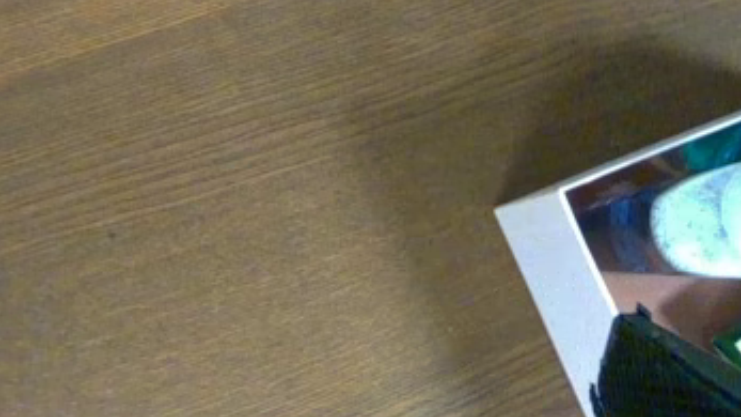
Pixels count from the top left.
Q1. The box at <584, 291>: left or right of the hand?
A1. To reach the box at <584, 291>, the hand has to go right.

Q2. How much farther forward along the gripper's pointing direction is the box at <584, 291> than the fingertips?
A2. The remaining forward travel before the fingers are even with the box at <584, 291> is 16.7 centimeters.

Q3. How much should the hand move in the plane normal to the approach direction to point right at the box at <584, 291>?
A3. To line the gripper up with the box at <584, 291> in its own frame, it should move 13.7 centimeters to the right and 13.2 centimeters down.

